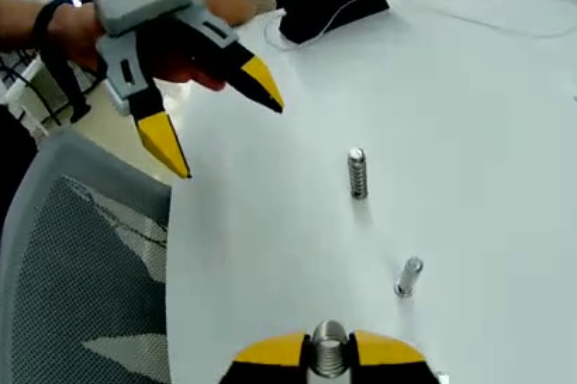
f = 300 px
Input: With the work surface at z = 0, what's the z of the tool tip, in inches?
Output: 4.0 in.
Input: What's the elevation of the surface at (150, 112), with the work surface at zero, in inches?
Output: 5.9 in.
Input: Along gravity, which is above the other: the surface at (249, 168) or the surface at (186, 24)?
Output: The surface at (186, 24).
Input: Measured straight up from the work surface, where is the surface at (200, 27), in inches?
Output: 6.5 in.
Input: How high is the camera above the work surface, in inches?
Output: 9.4 in.
